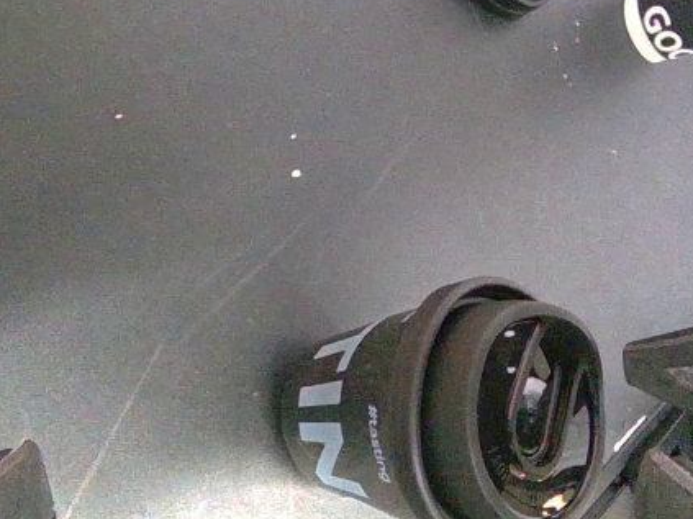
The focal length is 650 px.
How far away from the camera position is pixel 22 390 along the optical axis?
20.6 cm

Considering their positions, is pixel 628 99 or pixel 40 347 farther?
pixel 628 99

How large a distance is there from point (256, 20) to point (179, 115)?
0.212 ft

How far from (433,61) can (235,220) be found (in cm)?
16.2

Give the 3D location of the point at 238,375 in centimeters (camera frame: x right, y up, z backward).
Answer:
(-4.3, -4.6, -25.3)

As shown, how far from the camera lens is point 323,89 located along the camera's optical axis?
1.006ft

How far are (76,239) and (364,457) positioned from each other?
12.5 centimetres

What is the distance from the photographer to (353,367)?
0.690 feet

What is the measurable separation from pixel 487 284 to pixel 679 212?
0.371m

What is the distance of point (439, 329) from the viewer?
0.193 m

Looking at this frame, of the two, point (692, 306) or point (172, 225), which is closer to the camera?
point (172, 225)

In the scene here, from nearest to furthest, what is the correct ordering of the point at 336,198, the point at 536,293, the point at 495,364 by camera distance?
the point at 495,364 → the point at 336,198 → the point at 536,293

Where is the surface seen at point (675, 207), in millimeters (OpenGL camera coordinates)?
(258, 41, -505)

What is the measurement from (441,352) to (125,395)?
0.376 ft

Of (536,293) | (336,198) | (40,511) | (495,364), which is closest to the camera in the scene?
(40,511)

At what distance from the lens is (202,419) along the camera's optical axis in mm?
241

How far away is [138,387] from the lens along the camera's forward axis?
0.229m

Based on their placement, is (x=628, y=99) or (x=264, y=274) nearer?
(x=264, y=274)

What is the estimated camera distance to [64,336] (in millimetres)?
217

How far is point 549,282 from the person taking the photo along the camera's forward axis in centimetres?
38.7

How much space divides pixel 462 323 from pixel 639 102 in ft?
1.277

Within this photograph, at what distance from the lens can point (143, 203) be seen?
24.2 cm

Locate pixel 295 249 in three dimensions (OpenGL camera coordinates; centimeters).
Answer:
(-2.2, 0.4, -28.0)
